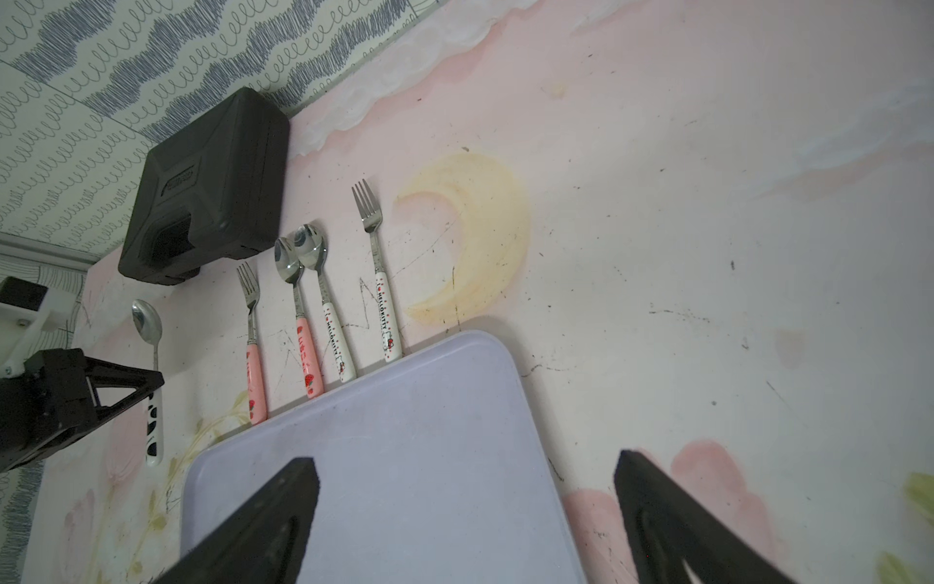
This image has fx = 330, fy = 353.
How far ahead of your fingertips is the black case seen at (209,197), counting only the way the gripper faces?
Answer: 30.3 cm
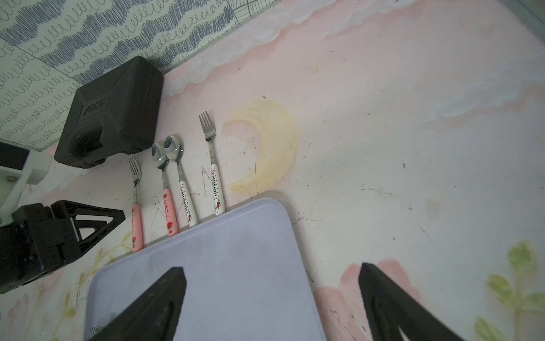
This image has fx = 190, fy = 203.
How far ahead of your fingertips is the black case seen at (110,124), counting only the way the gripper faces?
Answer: 29.4 cm
